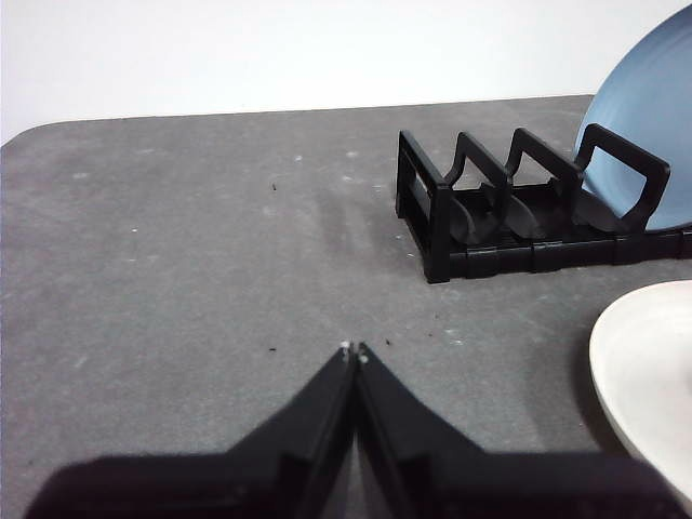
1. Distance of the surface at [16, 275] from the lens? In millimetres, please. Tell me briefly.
The surface at [16, 275] appears at a camera distance of 375 millimetres.
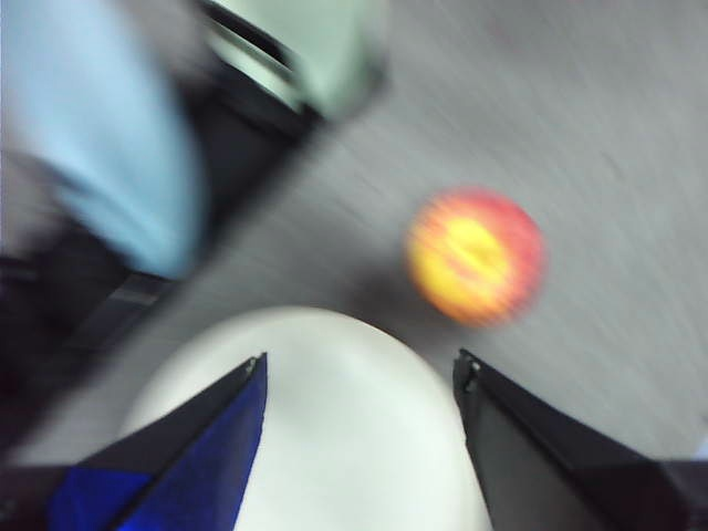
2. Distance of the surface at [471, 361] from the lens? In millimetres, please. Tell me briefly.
The surface at [471, 361] appears at a camera distance of 122 millimetres.
